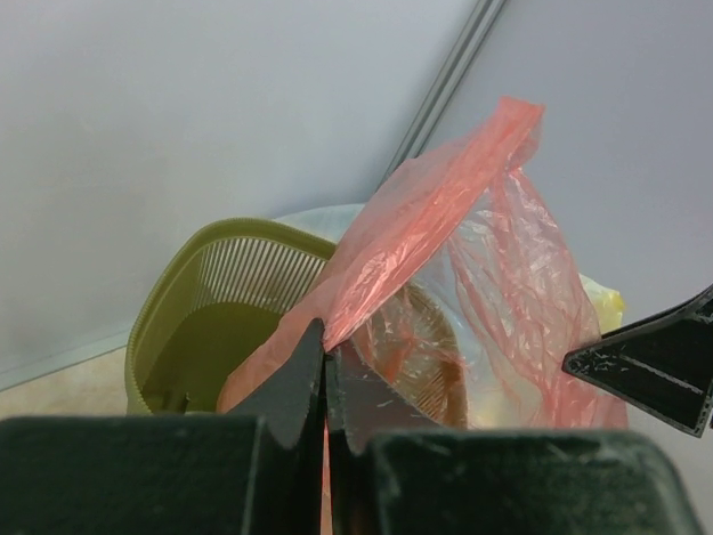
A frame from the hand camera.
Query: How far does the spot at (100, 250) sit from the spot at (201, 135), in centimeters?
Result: Approx. 17.5 cm.
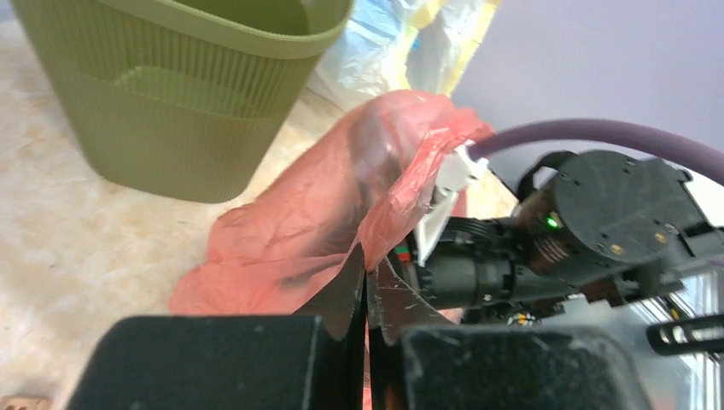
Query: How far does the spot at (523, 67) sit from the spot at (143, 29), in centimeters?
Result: Approx. 64.3 cm.
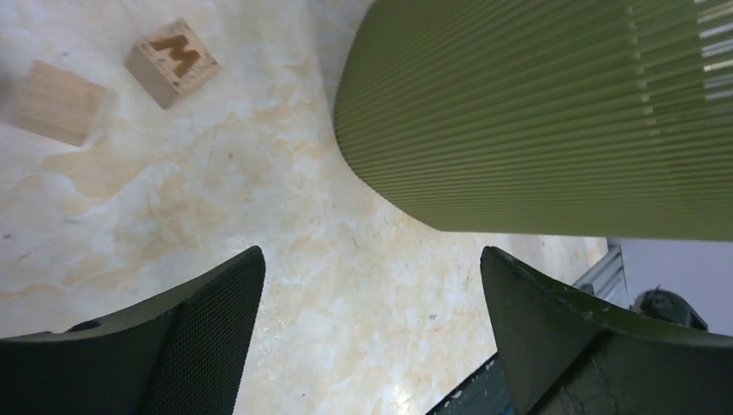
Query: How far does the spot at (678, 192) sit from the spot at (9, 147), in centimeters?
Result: Approx. 30.8 cm.
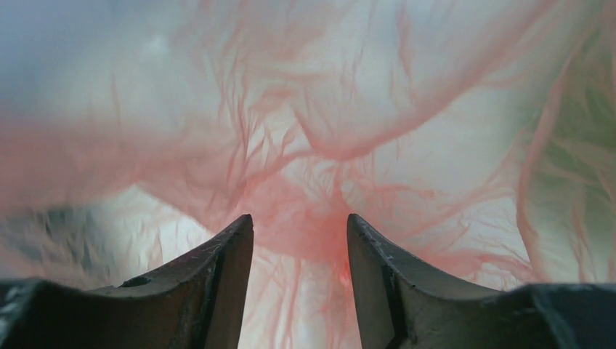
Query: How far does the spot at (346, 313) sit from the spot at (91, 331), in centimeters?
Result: Approx. 27.4 cm.
